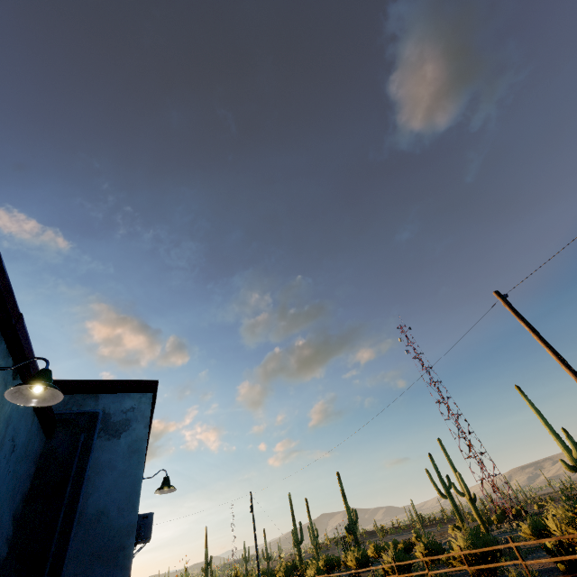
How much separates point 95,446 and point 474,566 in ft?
45.9

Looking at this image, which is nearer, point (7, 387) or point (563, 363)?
point (7, 387)

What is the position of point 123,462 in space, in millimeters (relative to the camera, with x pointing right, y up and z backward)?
(-2955, -3116, -5152)

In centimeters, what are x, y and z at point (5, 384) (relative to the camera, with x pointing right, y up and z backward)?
(-328, -112, -335)

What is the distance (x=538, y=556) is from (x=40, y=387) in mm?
22689

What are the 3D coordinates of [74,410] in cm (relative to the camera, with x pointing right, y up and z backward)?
(-395, -225, -532)

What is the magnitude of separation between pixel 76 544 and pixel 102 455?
119cm

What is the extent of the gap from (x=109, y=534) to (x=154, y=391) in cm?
233

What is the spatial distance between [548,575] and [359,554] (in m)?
25.0

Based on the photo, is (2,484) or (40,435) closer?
(2,484)

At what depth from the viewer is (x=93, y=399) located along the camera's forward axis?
5.67 m

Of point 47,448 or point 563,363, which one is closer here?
point 47,448

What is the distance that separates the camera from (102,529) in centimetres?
448

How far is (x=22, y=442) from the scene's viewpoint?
4.01 metres

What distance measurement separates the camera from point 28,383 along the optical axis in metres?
2.73

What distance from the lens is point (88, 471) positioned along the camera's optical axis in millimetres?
4898

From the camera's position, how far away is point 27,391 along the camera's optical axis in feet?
9.53

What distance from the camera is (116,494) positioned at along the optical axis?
483cm

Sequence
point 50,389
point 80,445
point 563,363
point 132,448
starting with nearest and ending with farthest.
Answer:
1. point 50,389
2. point 80,445
3. point 132,448
4. point 563,363

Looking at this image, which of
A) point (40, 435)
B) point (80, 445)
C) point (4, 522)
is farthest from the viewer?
point (80, 445)

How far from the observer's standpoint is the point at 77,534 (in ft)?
14.3

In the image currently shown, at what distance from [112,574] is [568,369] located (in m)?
11.9

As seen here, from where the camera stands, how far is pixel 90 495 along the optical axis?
4.70 meters
